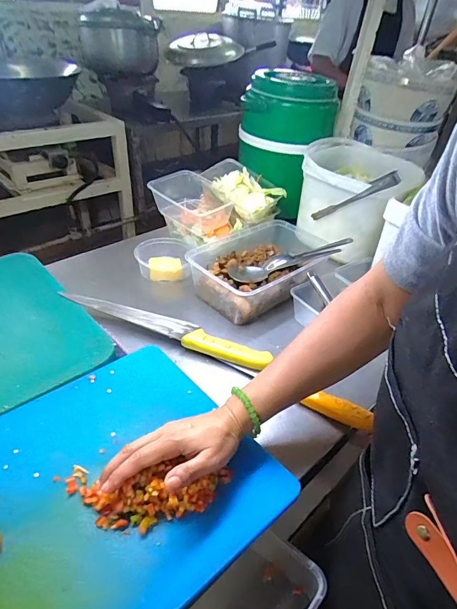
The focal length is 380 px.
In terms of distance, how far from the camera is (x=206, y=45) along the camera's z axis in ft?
7.255

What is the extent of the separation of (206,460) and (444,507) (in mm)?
231

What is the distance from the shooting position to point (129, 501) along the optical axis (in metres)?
0.358

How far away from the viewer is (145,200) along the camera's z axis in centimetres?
205.8

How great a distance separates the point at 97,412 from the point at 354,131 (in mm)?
847

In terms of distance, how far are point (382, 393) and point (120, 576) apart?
0.927ft

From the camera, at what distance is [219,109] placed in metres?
2.184

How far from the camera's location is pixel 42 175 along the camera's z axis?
5.746ft

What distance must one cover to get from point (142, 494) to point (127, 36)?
215.0 centimetres

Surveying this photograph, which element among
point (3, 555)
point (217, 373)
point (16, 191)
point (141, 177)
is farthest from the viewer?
point (141, 177)

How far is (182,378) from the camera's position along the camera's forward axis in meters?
0.517

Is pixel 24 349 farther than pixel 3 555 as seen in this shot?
Yes

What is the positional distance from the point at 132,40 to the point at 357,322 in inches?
83.05

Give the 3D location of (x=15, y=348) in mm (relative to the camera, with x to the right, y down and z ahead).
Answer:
(-301, 65, 534)

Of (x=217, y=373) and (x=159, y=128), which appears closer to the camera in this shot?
(x=217, y=373)

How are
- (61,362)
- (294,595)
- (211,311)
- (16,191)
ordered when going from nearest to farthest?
1. (294,595)
2. (61,362)
3. (211,311)
4. (16,191)

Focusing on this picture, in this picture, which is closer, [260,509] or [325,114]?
[260,509]

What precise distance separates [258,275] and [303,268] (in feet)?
0.263

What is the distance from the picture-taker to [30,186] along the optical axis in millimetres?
1743

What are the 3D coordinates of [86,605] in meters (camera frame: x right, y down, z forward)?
(-0.122, 0.259, 0.300)

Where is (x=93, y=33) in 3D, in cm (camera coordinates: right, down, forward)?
(-57.7, -113.6, 178.5)

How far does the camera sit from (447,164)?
0.924 ft

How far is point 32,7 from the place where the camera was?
1.584 metres
